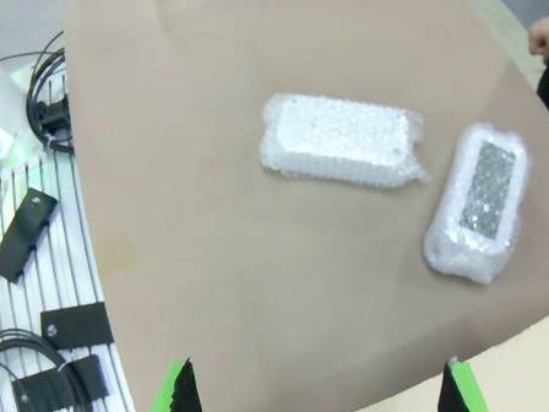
The distance from the camera to point (232,60) is 0.561m.
Point (69,54) lies at a distance from point (235,191) of about 0.360m.
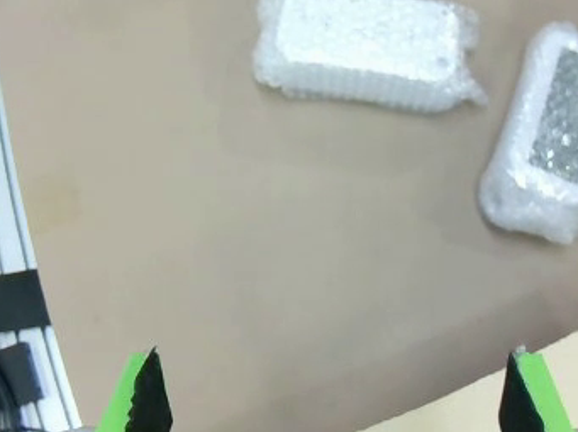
The distance from the camera to point (407,254) is 0.442m.
Point (38,315) lies at a distance from point (453,205) of about 0.405m.
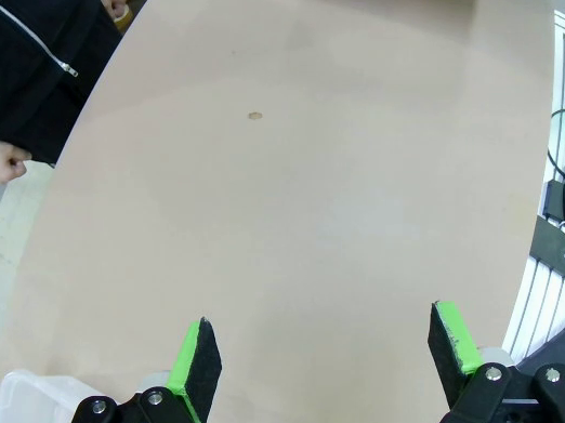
The distance from the camera to point (312,57) is 0.461m.
Point (95,171) lies at a distance from point (457,239) of about 0.441m.
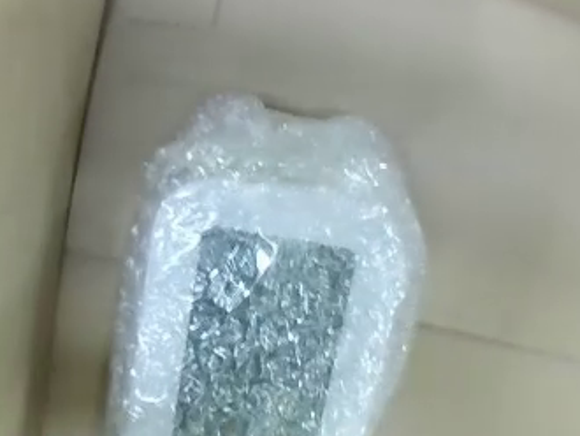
The distance from the camera to point (443,6) is 0.213m.
Point (443,6) lies at a distance from point (259,53) of about 0.068m.
